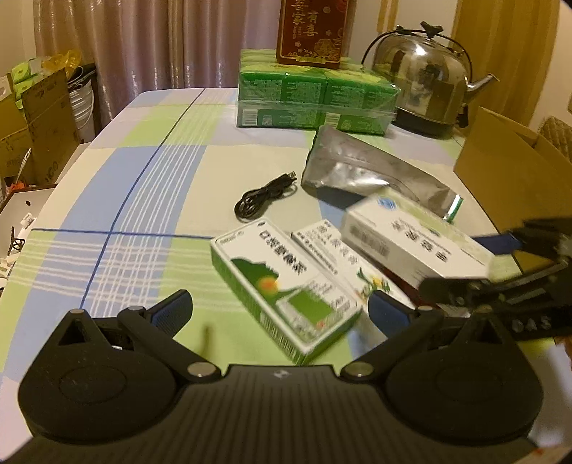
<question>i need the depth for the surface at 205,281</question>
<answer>I'd estimate 207 millimetres.</answer>
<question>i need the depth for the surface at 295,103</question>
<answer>I'd estimate 374 millimetres.</answer>
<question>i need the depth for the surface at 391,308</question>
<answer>I'd estimate 112 millimetres.</answer>
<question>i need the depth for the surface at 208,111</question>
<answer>I'd estimate 434 millimetres.</answer>
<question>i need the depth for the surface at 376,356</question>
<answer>I'd estimate 66 millimetres.</answer>
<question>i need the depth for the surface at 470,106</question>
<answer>I'd estimate 593 millimetres.</answer>
